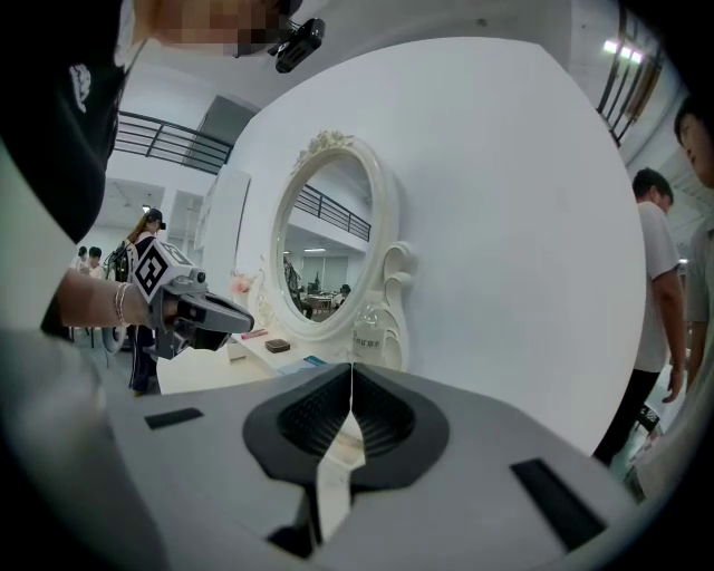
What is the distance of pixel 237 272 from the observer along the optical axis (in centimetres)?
70.0

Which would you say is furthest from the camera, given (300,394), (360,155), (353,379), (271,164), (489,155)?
(271,164)

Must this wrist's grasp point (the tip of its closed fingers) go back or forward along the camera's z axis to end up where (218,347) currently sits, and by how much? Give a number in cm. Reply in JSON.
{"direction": "forward", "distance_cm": 10.1}

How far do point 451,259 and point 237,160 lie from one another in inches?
112.72

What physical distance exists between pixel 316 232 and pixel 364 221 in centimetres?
20.3

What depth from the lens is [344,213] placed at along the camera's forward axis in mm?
490

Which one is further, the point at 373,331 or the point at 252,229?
the point at 252,229

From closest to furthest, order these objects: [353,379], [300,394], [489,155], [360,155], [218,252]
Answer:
[300,394] → [353,379] → [489,155] → [360,155] → [218,252]

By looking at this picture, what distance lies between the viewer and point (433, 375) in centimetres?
32.0

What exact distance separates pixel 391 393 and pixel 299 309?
0.552 metres

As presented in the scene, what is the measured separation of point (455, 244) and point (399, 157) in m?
0.272

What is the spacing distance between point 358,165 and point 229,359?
76.2 cm

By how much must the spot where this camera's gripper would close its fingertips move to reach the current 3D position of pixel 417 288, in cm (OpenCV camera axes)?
(14.3, -3.7, 24.9)

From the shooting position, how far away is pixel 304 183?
23.68 inches

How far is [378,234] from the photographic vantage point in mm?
355

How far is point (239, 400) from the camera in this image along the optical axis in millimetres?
49

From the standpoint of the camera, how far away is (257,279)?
27.55 inches

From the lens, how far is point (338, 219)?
1.646 ft

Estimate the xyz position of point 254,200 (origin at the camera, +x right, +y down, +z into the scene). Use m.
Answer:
(-0.693, -0.557, 1.008)

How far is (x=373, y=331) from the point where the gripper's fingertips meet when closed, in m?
0.182

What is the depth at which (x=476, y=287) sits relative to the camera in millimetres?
285

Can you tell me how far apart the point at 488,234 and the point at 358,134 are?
0.509m

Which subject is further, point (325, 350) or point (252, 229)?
point (252, 229)

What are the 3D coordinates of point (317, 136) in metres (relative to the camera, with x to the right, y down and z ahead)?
(-0.130, -0.497, 0.473)

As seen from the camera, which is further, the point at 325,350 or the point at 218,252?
the point at 218,252

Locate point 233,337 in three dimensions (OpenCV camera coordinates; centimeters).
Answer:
(-45.3, 21.1, 53.6)

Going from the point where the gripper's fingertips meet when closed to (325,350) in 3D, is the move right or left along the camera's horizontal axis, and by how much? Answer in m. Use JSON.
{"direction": "left", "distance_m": 0.076}
